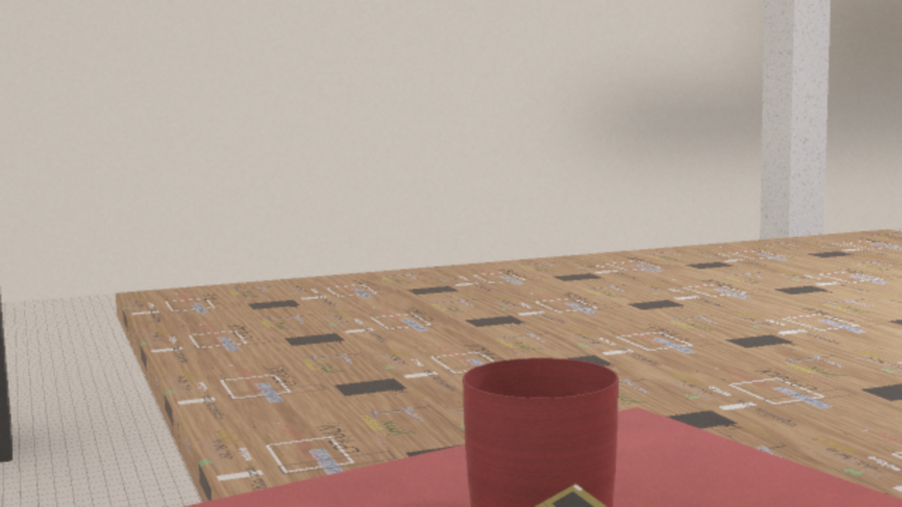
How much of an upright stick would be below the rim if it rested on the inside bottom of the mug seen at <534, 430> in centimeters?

8.0

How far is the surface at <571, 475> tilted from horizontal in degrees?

87

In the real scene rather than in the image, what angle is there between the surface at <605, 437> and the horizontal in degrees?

88

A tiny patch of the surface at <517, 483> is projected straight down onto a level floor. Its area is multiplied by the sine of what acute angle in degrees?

3

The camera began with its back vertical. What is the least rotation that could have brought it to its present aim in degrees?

9

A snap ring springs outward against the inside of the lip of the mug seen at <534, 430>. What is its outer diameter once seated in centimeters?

8.5

